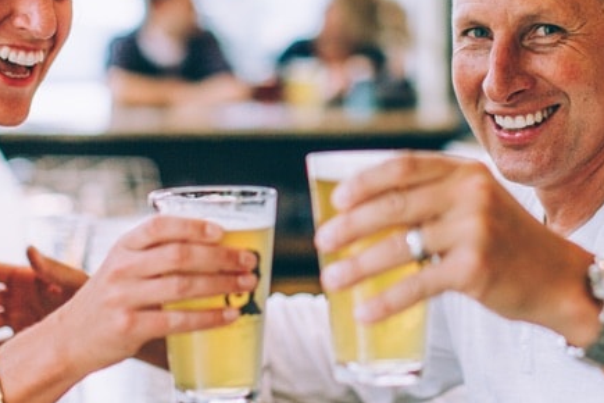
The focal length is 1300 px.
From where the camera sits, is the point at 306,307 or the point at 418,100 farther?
the point at 418,100

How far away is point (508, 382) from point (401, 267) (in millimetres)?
537

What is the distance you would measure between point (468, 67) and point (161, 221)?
0.63 metres

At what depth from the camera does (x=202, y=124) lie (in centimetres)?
622

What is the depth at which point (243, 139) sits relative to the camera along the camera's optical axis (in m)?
6.28

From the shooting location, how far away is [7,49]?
4.99 feet

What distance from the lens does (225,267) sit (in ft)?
3.50

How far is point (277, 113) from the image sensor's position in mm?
6470

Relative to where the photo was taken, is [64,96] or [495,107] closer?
[495,107]

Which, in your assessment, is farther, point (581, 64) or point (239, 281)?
point (581, 64)

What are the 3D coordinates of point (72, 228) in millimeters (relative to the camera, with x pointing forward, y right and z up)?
(3063, -538, -63)

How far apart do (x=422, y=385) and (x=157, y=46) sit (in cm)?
529

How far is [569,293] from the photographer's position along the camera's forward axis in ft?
3.31

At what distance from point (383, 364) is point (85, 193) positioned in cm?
336

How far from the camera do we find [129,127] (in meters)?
6.12

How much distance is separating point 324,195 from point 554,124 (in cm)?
54

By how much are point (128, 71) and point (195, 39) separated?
0.41 metres

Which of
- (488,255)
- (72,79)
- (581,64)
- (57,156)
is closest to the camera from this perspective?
(488,255)

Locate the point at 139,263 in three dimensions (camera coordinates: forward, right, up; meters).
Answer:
(1.06, -0.13, -0.05)

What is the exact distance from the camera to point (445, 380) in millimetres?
1729

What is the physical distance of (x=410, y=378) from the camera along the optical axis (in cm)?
115

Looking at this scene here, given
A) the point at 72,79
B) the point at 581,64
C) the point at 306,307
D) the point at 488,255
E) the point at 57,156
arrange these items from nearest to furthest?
the point at 488,255 < the point at 581,64 < the point at 306,307 < the point at 57,156 < the point at 72,79

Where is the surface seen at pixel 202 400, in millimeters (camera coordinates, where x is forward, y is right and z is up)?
(1204, -92, -182)
